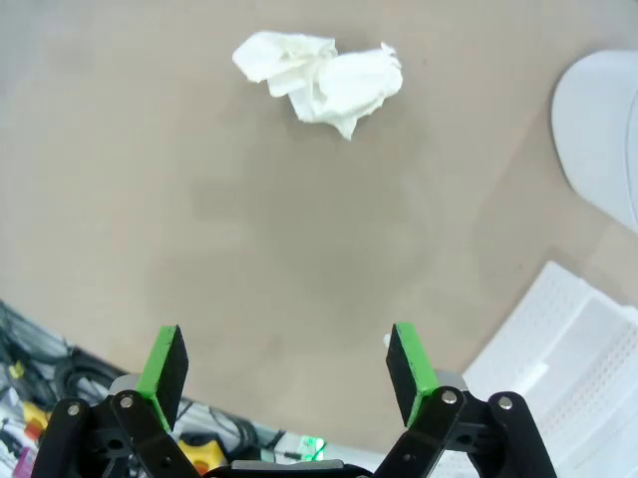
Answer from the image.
Of pixel <328, 27> and pixel <499, 452>, which lies nearer to the camera? pixel <499, 452>
From this vantage point, how far off is pixel <384, 374>? Report lengths in centimetres. Roughly is fine. 35
How much is the distance from pixel <345, 60> to pixel <326, 373>? Report lengths in centimetres. Roughly is fine. 28
Estimate how far from the lens pixel <201, 349> is. Report lengths in centimetres. Roughly is fine. 33
